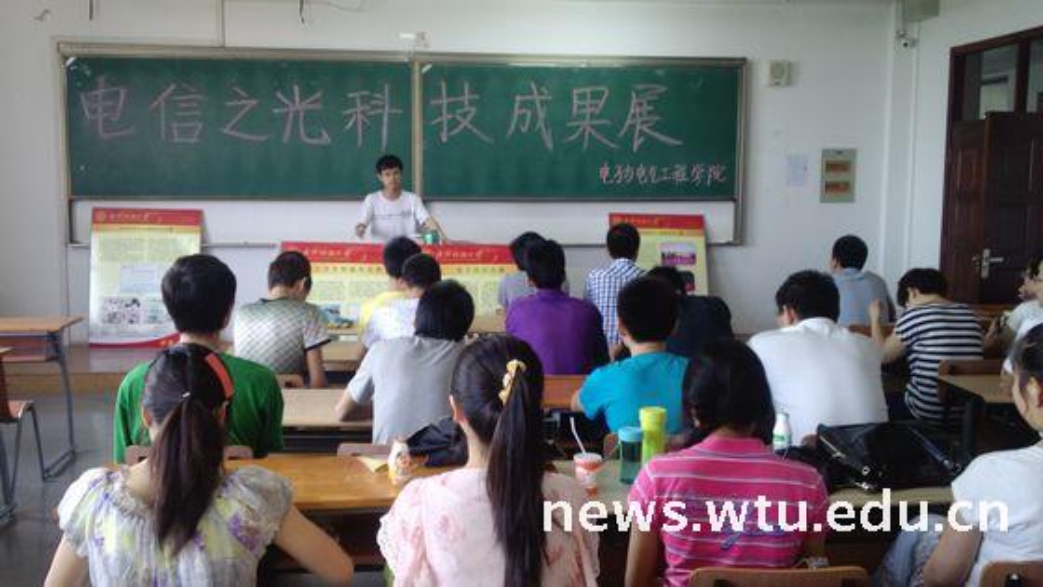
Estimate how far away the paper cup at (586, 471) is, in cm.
225.0
